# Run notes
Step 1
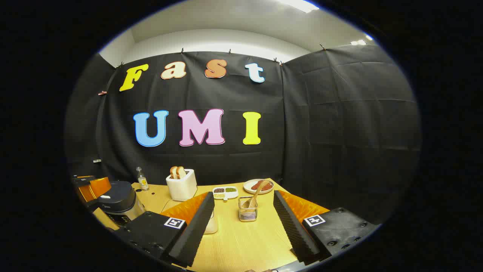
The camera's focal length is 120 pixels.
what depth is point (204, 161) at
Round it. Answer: 0.91 m
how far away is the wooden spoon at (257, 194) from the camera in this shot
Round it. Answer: 0.45 m
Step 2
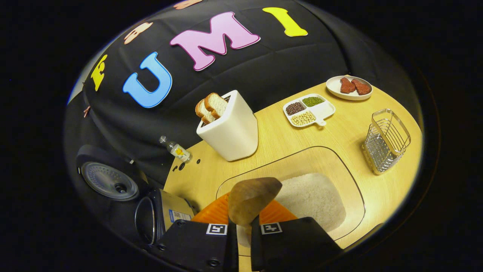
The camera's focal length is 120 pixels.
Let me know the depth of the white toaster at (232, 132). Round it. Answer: 0.31 m
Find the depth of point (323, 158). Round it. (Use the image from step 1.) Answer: 0.86 m
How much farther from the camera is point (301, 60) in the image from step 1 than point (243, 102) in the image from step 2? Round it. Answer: 0.61 m
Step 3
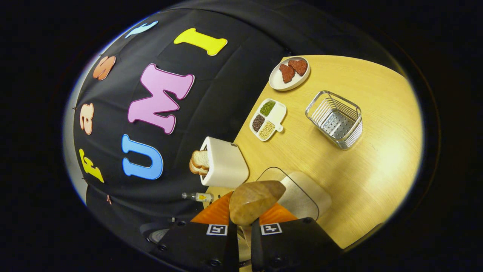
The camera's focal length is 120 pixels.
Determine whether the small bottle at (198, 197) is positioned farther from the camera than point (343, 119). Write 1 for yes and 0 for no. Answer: 1
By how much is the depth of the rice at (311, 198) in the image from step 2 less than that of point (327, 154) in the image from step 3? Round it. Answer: 0.07 m
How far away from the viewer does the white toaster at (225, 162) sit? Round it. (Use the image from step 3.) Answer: 0.41 m
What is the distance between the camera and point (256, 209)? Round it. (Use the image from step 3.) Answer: 0.08 m
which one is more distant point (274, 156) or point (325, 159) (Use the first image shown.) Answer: point (274, 156)
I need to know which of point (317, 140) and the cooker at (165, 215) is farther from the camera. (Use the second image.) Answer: point (317, 140)
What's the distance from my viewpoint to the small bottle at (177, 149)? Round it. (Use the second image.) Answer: 0.54 m
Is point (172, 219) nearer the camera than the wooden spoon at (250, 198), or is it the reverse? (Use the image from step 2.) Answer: the wooden spoon at (250, 198)
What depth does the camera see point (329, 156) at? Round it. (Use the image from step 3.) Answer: 0.23 m
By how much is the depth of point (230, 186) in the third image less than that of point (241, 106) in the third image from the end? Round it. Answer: 0.57 m
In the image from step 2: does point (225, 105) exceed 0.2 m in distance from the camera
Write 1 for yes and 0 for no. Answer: 1
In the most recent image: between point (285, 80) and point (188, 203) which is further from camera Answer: point (188, 203)
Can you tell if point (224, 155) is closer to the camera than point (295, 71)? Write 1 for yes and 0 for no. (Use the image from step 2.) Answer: 1
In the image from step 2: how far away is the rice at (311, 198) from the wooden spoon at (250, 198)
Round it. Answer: 0.16 m
